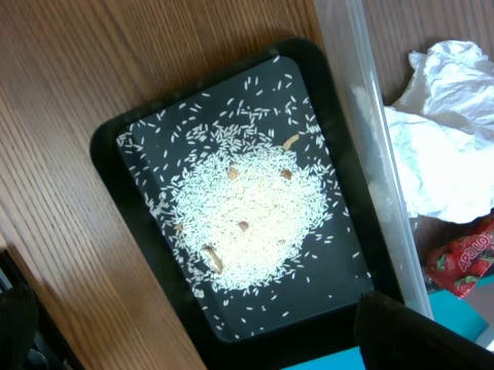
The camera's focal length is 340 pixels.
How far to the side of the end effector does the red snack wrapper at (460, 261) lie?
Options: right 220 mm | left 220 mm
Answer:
right 220 mm
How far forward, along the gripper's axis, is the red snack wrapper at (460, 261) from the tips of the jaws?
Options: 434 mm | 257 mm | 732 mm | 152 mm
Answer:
152 mm
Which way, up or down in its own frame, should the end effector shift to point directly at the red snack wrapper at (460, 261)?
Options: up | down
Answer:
down
